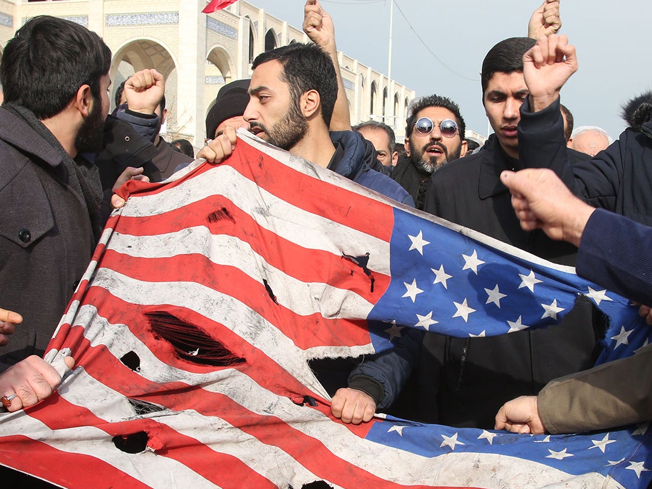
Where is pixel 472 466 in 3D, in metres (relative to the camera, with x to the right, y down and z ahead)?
(0.48, 0.74, 2.39)

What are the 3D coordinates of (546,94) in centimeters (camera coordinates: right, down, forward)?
(80, -54, 273)

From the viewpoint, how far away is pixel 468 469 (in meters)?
2.39

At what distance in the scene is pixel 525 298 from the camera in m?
2.57

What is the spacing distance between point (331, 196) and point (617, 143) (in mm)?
1341

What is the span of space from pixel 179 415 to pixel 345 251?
0.87 metres

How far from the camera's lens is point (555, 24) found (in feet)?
10.6

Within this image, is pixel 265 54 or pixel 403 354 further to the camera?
pixel 265 54

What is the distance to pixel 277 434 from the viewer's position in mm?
2573

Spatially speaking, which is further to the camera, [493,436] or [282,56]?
[282,56]

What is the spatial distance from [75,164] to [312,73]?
4.02 ft

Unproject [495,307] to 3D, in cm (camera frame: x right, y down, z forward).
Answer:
(61, 23, 263)

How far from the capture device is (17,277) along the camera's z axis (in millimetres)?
2634

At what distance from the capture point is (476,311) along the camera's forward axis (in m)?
2.67

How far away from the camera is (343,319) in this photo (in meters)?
2.86

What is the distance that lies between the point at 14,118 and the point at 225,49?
3297cm

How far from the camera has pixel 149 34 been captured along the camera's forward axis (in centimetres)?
3193

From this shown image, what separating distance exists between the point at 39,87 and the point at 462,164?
71.8 inches

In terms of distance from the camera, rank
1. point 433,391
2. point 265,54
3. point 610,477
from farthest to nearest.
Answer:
1. point 265,54
2. point 433,391
3. point 610,477

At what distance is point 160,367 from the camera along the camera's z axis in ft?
8.75

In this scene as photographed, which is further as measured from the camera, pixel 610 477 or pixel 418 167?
pixel 418 167

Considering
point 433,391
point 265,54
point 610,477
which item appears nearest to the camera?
point 610,477

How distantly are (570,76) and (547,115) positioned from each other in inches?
6.2
